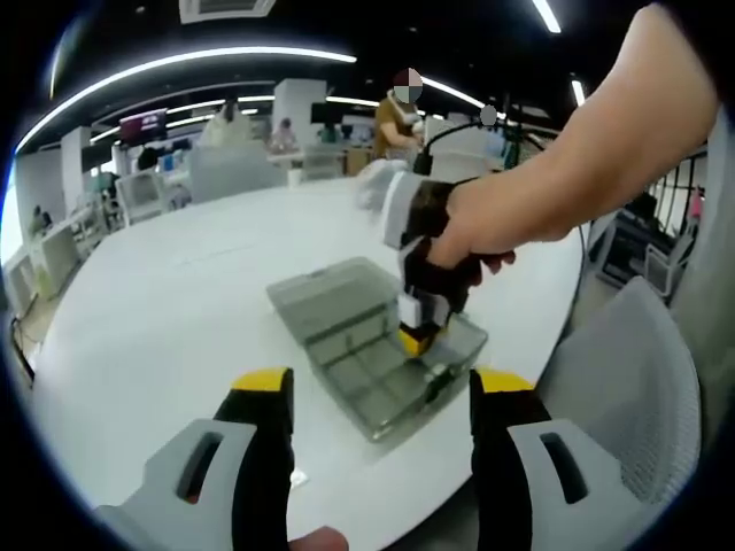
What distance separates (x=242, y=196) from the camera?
90.7 cm

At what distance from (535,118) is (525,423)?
5.651 metres

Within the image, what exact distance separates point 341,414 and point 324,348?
7.4cm

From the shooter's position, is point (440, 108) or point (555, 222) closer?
point (555, 222)

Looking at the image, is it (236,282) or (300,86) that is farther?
(300,86)

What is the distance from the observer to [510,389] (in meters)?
0.078

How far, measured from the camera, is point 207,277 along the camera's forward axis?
37.8 centimetres

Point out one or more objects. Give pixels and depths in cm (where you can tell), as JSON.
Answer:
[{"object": "grey chair", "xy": [627, 379]}, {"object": "box", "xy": [373, 344], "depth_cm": 28.2}, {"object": "table", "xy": [172, 299], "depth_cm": 31.0}]

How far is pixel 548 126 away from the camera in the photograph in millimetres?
3519

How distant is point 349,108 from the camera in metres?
4.010

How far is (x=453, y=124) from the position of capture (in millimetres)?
1152

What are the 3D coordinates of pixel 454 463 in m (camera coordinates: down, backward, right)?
(0.174, -0.154, 0.066)

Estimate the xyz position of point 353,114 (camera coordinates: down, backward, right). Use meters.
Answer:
(-2.889, -3.996, -0.488)

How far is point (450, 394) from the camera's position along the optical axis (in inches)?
8.81

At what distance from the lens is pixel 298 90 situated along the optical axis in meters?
3.547

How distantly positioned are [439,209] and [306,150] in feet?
9.947

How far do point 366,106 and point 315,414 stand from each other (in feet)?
16.869

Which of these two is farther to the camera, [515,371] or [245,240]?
[245,240]
